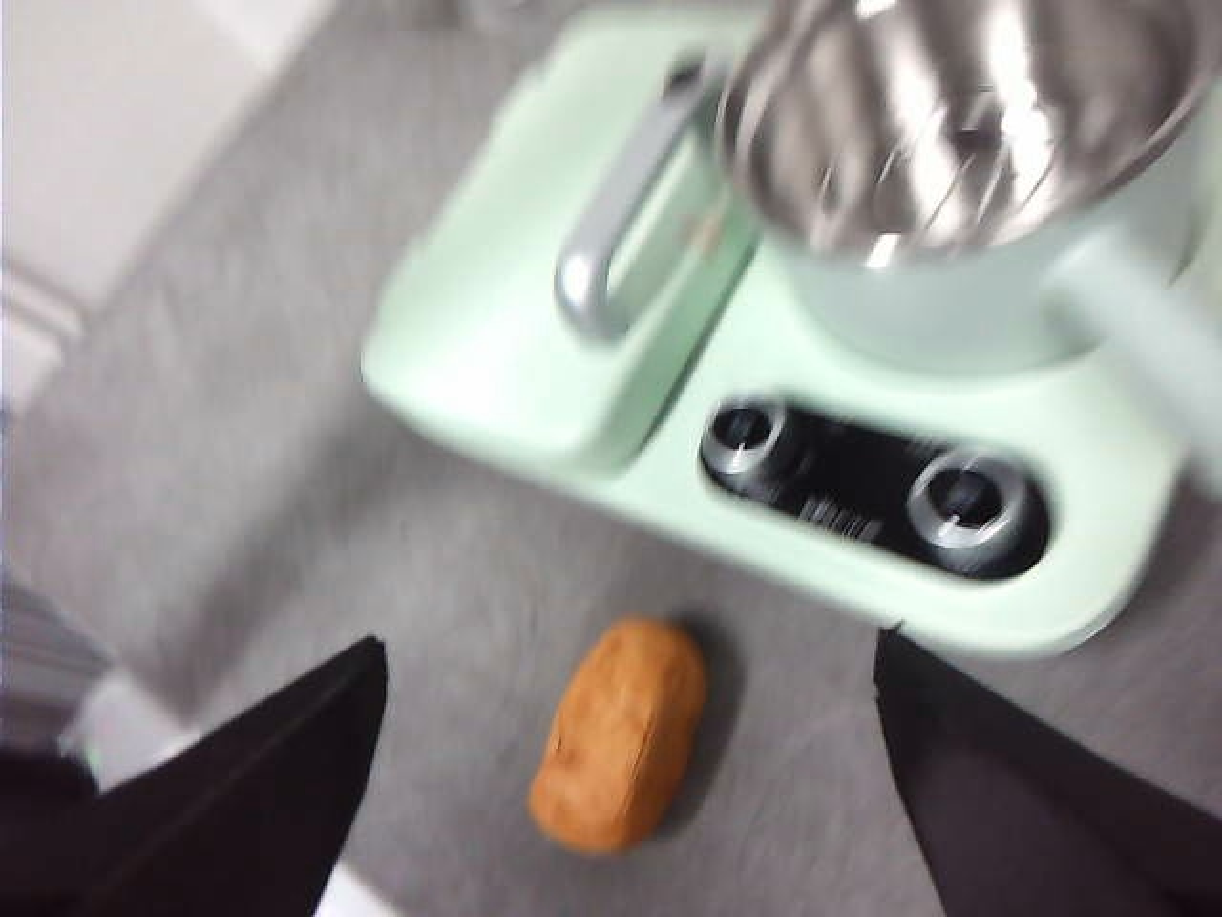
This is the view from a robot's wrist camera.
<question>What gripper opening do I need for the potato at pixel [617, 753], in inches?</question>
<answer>It measures about 2.2 inches.</answer>
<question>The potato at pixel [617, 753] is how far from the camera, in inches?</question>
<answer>Maybe 12.9 inches.</answer>
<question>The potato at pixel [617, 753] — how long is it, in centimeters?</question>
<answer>I'd put the potato at pixel [617, 753] at 9.1 centimeters.</answer>
